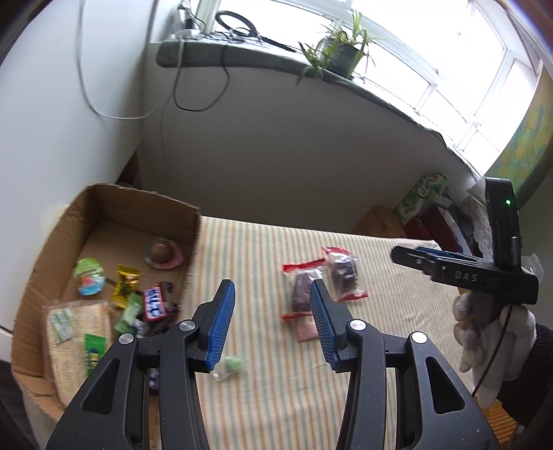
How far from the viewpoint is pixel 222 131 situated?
55.3cm

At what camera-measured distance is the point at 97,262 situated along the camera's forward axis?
0.180 meters

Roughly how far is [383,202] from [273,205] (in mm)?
510

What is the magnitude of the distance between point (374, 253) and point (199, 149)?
1.806 feet

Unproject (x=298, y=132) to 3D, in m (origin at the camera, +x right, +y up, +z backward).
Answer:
(0.079, 0.292, -0.581)

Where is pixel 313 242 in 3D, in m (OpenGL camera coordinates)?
(0.062, -0.018, -0.316)

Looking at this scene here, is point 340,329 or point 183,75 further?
point 183,75

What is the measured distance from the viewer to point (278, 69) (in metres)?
0.422

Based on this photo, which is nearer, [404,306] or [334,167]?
[404,306]

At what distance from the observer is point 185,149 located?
583mm

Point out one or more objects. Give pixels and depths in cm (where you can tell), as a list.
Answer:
- small green candy [232,365]: 17.8 cm
- flat cracker pack [78,332]
- chocolate bar [156,305]: 15.5 cm
- green jelly cup [89,277]
- cardboard box [104,211]: 21.8 cm
- pink cup [161,253]: 21.5 cm

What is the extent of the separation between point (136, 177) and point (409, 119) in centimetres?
95.4

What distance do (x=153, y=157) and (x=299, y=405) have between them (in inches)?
28.59

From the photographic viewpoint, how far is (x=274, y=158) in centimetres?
65.4

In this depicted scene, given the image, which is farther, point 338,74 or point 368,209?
point 368,209

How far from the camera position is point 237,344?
0.655ft

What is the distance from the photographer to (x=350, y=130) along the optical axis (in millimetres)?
583

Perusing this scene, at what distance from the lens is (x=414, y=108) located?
3.829 feet
